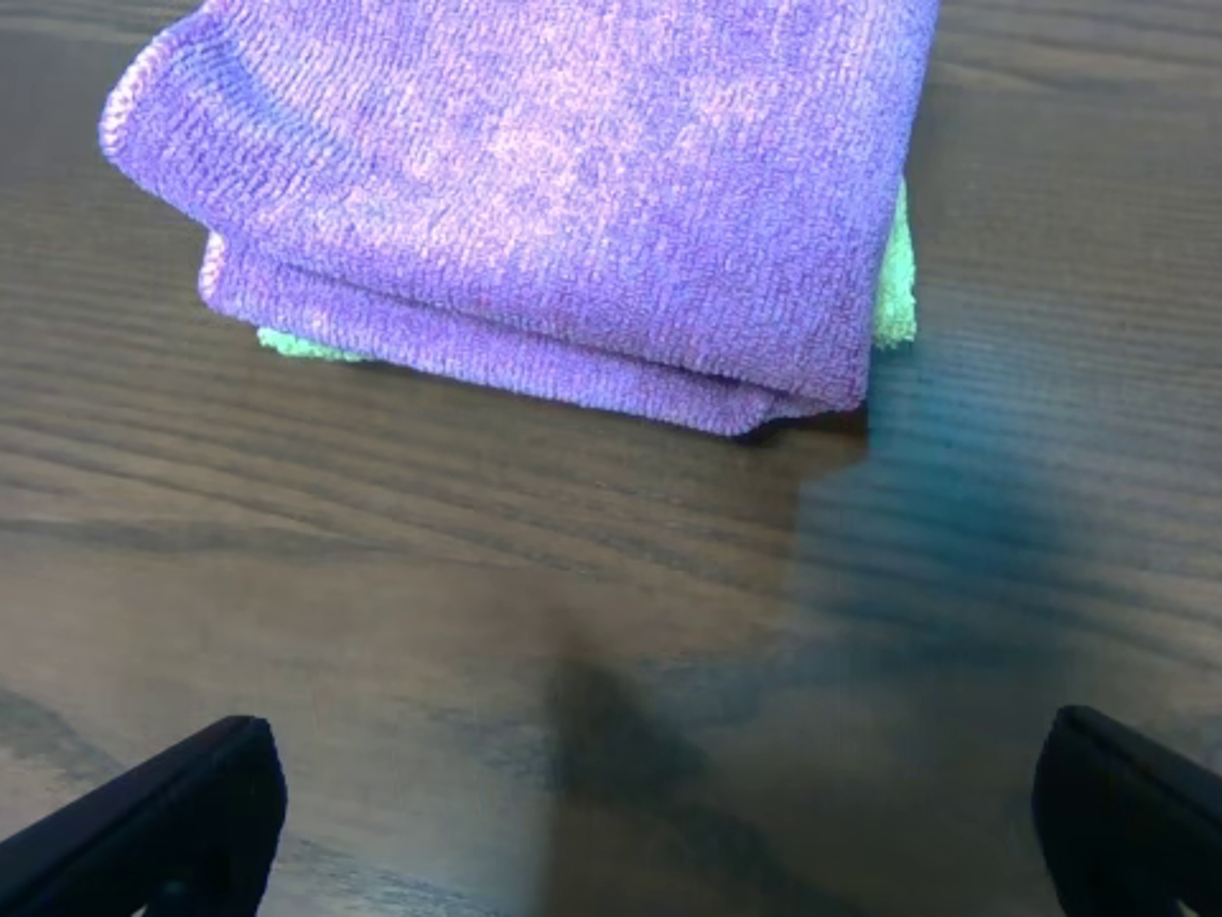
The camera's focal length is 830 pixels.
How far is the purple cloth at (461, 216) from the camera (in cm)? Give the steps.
Real span ≈ 13.6 cm
Edges: (189, 216), (892, 216)
Apparent span = 892 − 189 = 703 px
Distance from the camera = focal length × real span / apparent span = 830 × 13.6 / 703 = 16.1 cm
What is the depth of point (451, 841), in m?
0.168
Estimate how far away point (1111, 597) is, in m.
0.178
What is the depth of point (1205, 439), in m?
0.193
